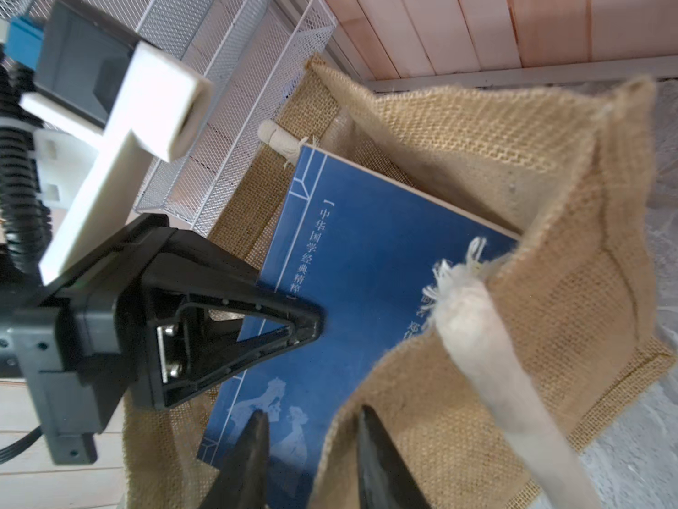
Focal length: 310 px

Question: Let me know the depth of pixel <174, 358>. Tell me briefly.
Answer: Close to 132 millimetres.

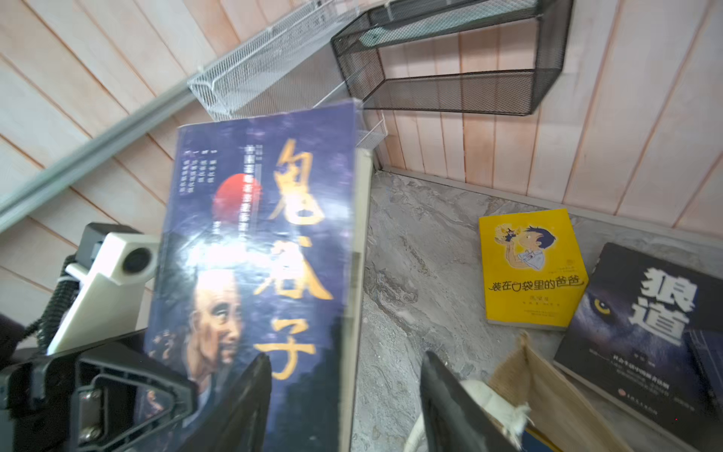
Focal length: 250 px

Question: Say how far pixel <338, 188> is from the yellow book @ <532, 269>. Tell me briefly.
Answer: Looks like 437 millimetres.

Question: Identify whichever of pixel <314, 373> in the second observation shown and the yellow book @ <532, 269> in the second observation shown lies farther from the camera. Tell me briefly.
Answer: The yellow book @ <532, 269> in the second observation shown is further.

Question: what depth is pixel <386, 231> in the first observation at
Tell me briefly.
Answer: Its depth is about 135 millimetres.

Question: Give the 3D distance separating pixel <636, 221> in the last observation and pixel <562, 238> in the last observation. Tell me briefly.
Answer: Straight line: 128 millimetres.

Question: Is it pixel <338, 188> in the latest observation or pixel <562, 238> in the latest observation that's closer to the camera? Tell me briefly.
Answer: Pretty sure it's pixel <338, 188> in the latest observation.

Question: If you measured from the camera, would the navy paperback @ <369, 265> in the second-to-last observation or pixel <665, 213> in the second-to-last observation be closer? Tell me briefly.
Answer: The navy paperback @ <369, 265> in the second-to-last observation is closer to the camera.

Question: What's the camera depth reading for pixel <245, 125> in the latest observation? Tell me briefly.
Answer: Estimated at 178 millimetres.

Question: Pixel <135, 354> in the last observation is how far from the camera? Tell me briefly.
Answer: The camera is 161 millimetres from pixel <135, 354> in the last observation.

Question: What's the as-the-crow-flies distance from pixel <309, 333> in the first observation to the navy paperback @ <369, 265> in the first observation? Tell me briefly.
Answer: They're about 39 millimetres apart.

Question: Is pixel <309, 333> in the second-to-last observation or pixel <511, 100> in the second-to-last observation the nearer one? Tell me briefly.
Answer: Pixel <511, 100> in the second-to-last observation is in front.

